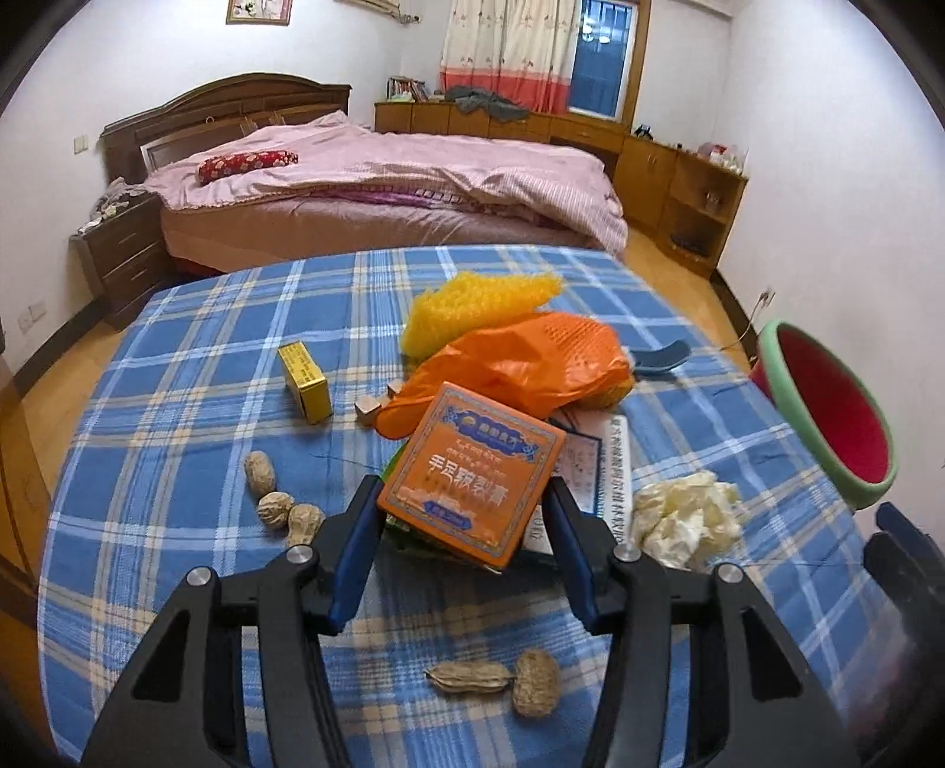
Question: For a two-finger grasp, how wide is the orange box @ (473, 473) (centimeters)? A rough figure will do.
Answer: 4cm.

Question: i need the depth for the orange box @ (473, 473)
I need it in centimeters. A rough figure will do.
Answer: 11cm.

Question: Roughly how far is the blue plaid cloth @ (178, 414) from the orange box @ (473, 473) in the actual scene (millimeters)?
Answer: 201mm.

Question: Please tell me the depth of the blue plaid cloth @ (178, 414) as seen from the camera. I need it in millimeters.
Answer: 178mm.

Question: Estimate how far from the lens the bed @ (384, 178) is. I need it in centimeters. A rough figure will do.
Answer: 84cm.

